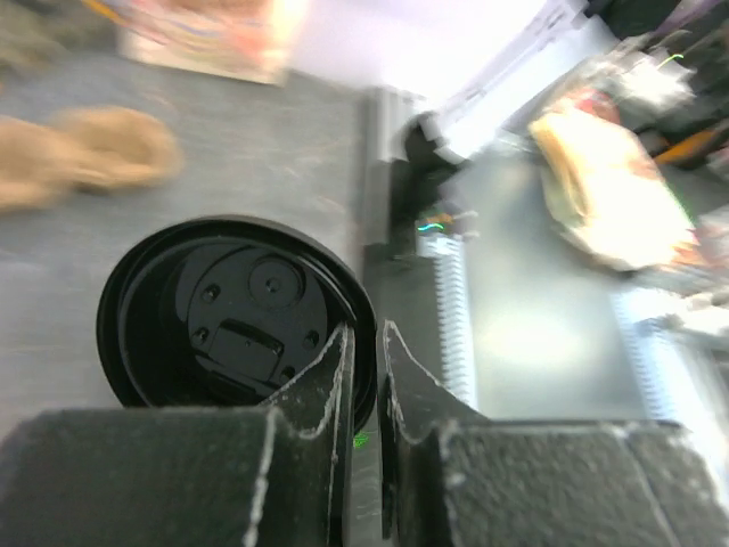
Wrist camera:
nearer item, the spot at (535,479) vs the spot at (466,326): spot at (535,479)
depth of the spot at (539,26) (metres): 0.446
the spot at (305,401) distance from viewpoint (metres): 0.083
